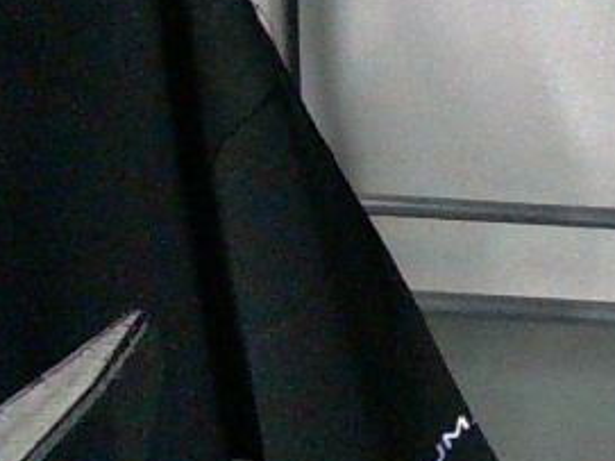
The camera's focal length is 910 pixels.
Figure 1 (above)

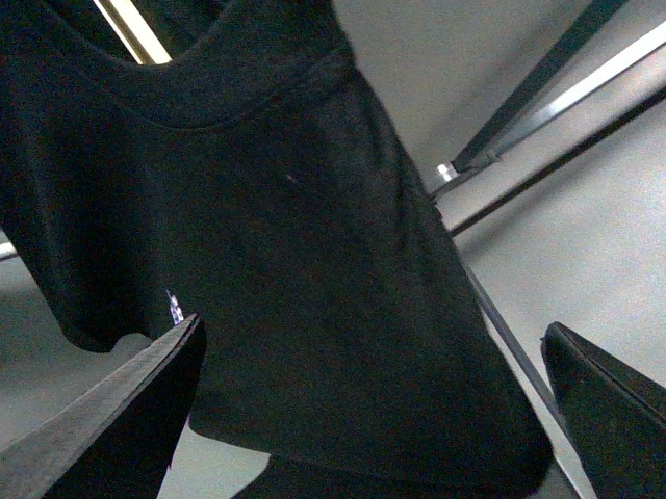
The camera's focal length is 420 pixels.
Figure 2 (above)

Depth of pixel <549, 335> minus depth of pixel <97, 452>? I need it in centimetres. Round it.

4

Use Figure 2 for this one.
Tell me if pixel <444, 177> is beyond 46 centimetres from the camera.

Yes.

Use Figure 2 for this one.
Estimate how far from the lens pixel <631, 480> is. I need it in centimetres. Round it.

8

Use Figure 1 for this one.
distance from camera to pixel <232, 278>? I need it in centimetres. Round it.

32

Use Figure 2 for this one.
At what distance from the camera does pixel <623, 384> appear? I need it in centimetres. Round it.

8

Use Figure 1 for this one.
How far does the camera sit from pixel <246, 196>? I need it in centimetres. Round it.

31

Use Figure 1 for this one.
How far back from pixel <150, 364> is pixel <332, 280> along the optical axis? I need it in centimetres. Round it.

22

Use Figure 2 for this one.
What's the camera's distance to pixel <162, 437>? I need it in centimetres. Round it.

8

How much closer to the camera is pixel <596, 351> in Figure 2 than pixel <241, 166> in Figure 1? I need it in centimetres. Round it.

22

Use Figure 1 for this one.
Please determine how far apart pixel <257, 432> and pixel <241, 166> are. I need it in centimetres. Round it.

11

